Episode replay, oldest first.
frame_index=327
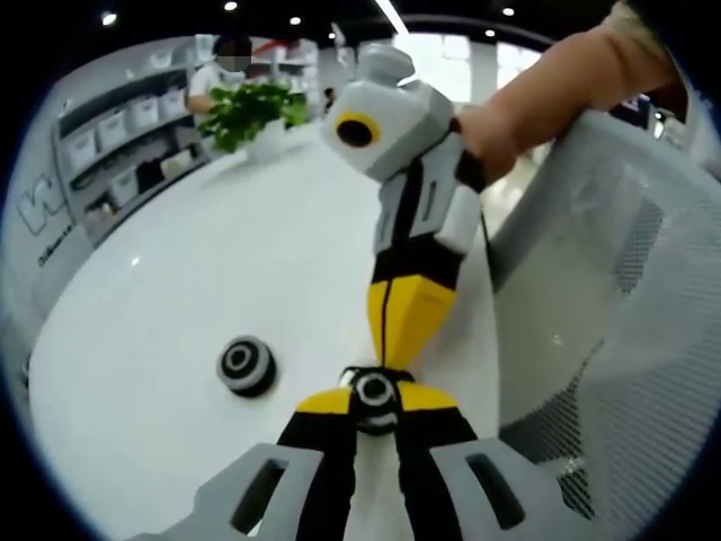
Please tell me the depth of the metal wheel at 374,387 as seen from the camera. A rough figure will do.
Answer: Approx. 13 centimetres.
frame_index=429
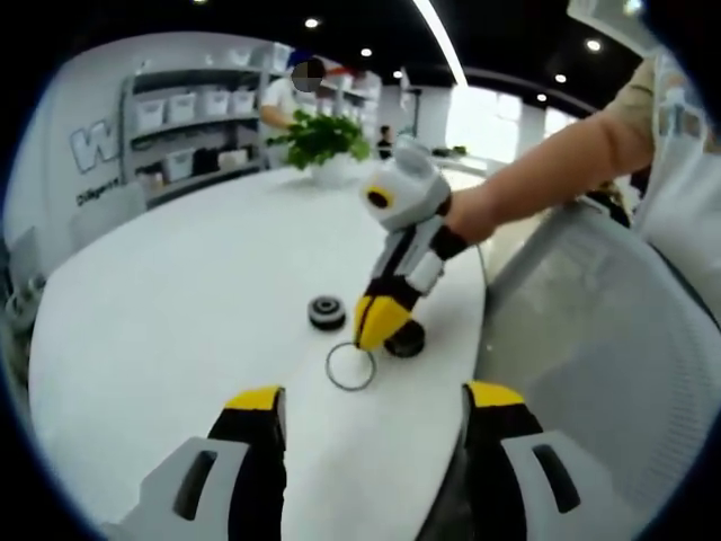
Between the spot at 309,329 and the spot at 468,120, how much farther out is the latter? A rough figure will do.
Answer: Approx. 360 centimetres.
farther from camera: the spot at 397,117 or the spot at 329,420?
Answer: The spot at 397,117.
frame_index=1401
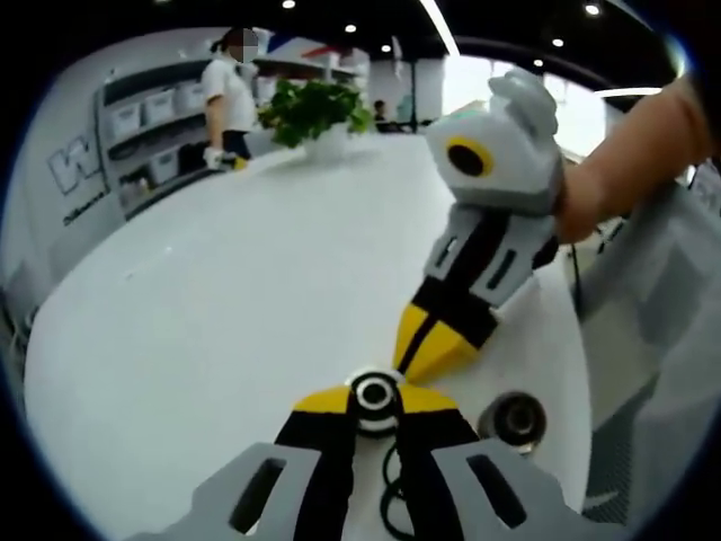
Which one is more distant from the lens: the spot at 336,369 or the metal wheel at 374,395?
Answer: The spot at 336,369.
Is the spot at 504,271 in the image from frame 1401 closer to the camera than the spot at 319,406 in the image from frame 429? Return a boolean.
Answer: True
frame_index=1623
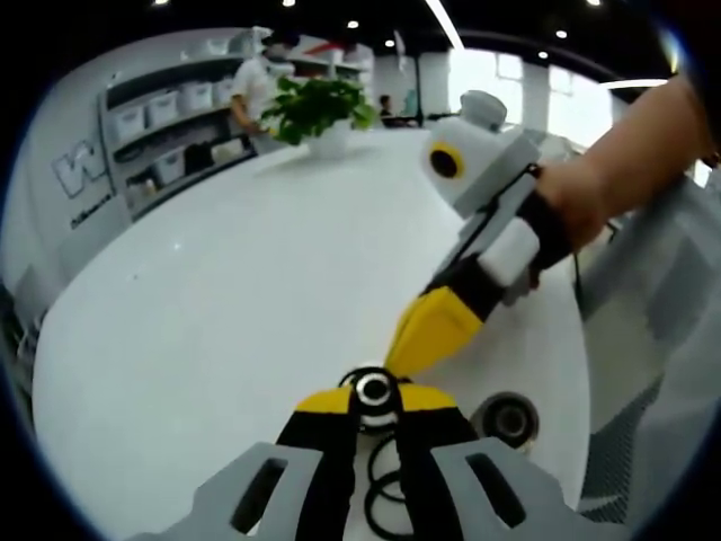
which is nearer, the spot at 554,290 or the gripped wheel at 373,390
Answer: The gripped wheel at 373,390.
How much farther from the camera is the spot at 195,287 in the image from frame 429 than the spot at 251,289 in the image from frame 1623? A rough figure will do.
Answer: 7 centimetres.
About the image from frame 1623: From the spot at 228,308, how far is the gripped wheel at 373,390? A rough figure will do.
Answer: Approx. 17 centimetres.
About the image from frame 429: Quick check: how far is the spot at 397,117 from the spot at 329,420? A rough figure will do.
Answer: Approx. 527 centimetres.
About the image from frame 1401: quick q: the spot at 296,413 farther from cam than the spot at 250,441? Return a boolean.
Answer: False
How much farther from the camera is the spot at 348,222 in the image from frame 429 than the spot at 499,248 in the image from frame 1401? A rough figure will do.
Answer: 41 centimetres.
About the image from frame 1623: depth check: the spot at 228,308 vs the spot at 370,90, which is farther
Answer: The spot at 370,90.
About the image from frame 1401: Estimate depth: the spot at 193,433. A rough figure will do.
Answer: Approx. 10 centimetres.
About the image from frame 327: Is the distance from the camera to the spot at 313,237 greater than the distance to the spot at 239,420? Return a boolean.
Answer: True
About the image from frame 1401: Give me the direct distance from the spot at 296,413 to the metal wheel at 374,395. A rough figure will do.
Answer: Approx. 5 centimetres.
